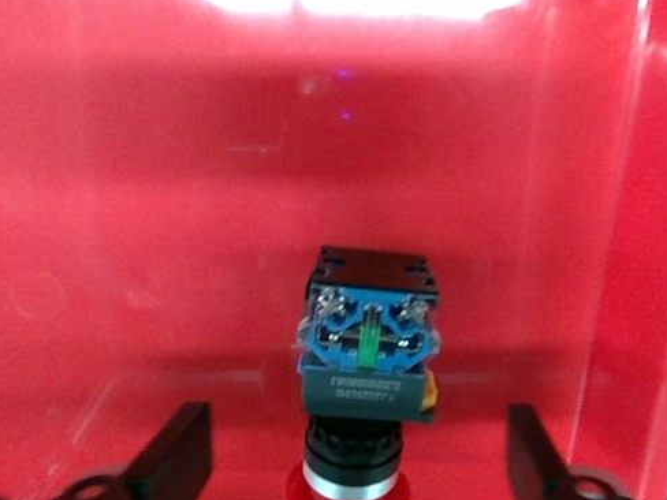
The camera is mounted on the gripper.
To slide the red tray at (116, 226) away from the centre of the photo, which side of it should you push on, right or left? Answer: right
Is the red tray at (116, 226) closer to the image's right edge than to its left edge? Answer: no
